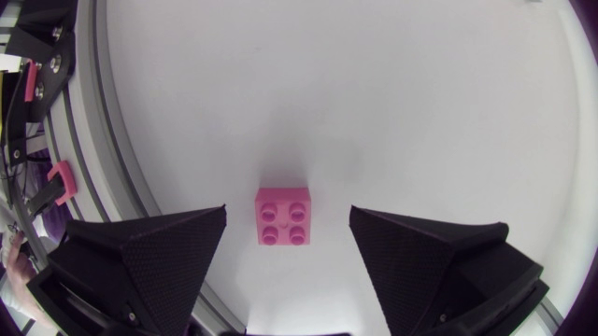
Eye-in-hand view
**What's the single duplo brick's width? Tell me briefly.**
Around 0.031 m, I'd say.

